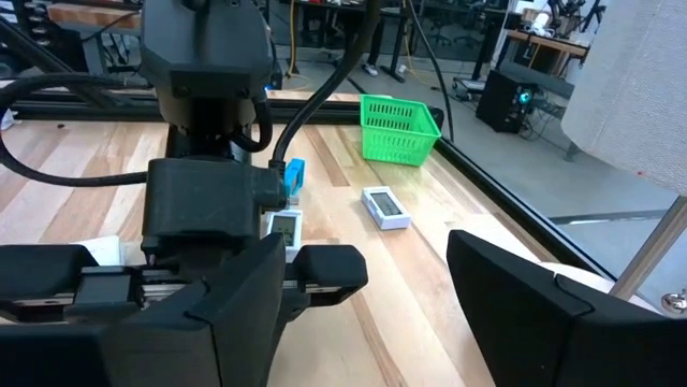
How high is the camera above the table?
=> 23.0 cm
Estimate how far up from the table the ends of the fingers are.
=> 15.8 cm
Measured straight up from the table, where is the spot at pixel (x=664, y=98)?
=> 20.3 cm
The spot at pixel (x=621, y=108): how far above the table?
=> 19.4 cm
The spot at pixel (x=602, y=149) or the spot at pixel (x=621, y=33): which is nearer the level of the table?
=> the spot at pixel (x=602, y=149)
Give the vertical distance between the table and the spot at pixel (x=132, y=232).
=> 0.0 cm
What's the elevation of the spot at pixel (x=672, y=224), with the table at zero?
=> 13.2 cm
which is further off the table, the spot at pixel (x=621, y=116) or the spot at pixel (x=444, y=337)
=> the spot at pixel (x=621, y=116)
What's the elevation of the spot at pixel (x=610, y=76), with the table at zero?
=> 20.4 cm
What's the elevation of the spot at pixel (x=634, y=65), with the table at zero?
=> 21.2 cm
